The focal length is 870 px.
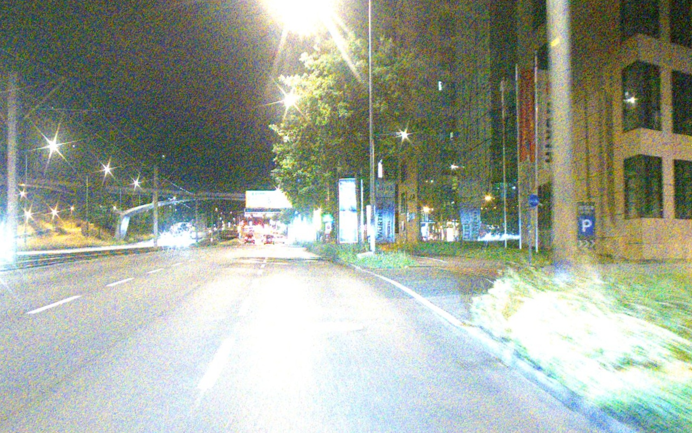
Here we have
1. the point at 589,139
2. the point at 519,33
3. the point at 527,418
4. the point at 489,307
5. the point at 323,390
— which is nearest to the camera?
the point at 527,418

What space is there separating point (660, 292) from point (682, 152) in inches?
1096

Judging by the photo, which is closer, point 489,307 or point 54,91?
point 489,307

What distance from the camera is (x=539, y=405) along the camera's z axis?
731cm

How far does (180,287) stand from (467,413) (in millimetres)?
13296

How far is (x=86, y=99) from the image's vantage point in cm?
3523

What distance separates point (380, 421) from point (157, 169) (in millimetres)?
72653

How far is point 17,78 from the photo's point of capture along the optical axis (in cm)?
3491

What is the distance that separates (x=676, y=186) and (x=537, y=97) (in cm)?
654

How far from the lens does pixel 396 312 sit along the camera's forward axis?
569 inches

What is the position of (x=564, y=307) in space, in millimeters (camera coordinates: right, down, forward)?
(2228, 879, 8936)

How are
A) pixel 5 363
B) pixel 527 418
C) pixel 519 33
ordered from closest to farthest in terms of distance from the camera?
1. pixel 527 418
2. pixel 5 363
3. pixel 519 33

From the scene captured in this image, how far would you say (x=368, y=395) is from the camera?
298 inches

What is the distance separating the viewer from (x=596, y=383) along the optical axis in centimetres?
691

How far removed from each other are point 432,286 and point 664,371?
12818 mm

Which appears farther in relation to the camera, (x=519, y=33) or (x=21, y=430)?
(x=519, y=33)

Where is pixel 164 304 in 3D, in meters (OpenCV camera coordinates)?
(-3.17, 1.47, 15.24)

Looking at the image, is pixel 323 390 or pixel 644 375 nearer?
pixel 644 375

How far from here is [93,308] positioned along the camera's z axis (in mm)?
14310

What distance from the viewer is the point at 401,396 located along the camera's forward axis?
7.57 metres

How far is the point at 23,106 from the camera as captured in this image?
35721mm

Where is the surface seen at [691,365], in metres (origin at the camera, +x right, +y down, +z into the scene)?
(2.57, 1.05, 6.51)

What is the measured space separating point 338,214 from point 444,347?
47735 mm
